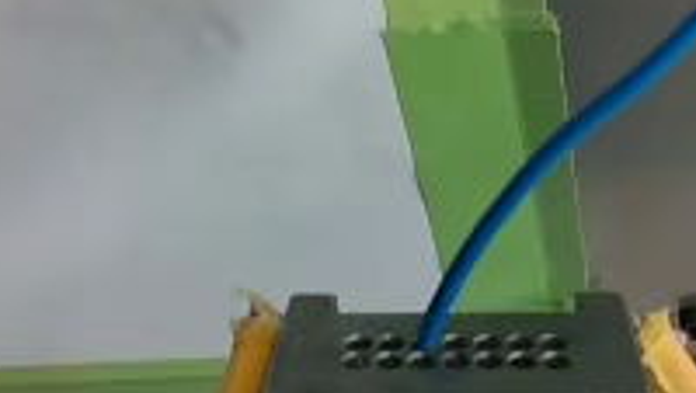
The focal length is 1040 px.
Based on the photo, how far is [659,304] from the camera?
1.027ft

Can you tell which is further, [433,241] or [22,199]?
[22,199]

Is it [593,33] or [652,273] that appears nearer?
[593,33]

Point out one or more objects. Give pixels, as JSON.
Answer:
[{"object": "blue cable", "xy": [600, 116]}]

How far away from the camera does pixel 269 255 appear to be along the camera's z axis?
0.331 m

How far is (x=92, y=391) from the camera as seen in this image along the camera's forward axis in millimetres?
403

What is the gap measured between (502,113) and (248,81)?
2.70 inches

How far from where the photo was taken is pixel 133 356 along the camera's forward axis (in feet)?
1.256

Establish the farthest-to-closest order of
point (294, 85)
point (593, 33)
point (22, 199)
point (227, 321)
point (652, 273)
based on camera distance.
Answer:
1. point (227, 321)
2. point (22, 199)
3. point (652, 273)
4. point (294, 85)
5. point (593, 33)

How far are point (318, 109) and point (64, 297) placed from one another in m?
0.133

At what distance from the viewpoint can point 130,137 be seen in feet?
1.008

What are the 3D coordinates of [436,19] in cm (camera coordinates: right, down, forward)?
(2.2, -4.4, 25.7)

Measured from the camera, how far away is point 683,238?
29.3 cm

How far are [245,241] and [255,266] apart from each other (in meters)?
0.011

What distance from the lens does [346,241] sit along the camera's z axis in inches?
12.60

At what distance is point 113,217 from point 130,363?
7.7cm

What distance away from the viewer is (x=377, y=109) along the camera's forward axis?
0.282 meters

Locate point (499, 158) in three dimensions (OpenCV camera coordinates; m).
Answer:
(0.041, -0.011, 0.285)
